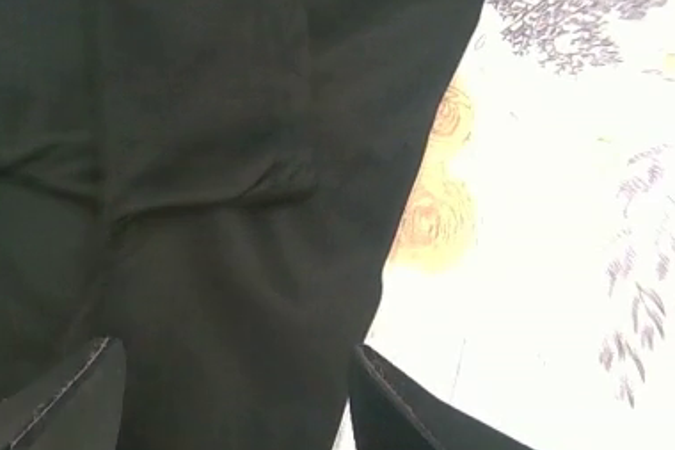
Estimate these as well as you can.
Is the arm lined up on the black cloth at (x=63, y=93), give or take 3.1 centimeters? Reply YES or NO. NO
Please estimate how far the black cloth at (x=63, y=93) lies ahead of the gripper tips along its pointing axis. Answer in cm. 12.8 centimeters
